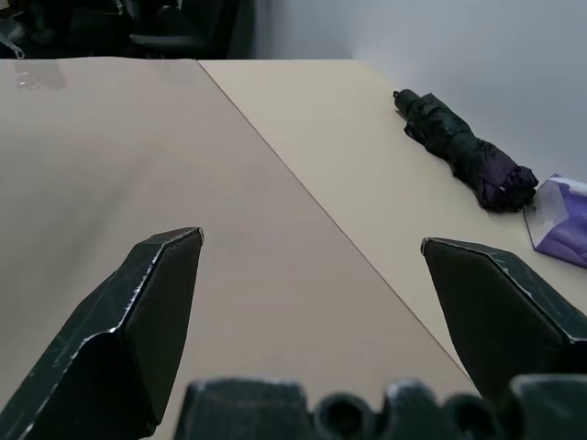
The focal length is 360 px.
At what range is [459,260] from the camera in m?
0.085

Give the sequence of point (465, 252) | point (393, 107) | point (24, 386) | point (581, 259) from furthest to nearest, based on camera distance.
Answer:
point (393, 107), point (581, 259), point (465, 252), point (24, 386)

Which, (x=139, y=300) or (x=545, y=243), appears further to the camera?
(x=545, y=243)

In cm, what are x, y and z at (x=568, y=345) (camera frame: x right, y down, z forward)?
(4.4, 2.0, 5.7)

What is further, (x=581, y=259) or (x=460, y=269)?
(x=581, y=259)

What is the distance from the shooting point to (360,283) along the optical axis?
1.146 feet

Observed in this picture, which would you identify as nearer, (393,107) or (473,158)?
(473,158)

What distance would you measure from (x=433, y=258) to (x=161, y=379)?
7.3 centimetres

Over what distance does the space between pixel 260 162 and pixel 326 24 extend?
0.567 metres

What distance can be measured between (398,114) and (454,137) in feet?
0.641

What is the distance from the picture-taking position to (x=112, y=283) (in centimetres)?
6.5

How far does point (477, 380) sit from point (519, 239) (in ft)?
1.485

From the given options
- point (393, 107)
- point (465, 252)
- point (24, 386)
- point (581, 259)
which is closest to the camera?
point (24, 386)

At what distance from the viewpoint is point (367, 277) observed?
358mm

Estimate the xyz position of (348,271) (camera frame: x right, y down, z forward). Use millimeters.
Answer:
(59, 52, 359)

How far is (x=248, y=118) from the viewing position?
1.846 feet

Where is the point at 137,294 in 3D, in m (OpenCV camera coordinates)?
(-0.026, 0.013, 0.062)

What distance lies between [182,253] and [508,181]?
1.555ft

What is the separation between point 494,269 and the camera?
7.1 cm

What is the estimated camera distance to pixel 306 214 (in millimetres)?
415

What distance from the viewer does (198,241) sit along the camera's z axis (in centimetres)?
10.1

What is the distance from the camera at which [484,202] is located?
468 mm
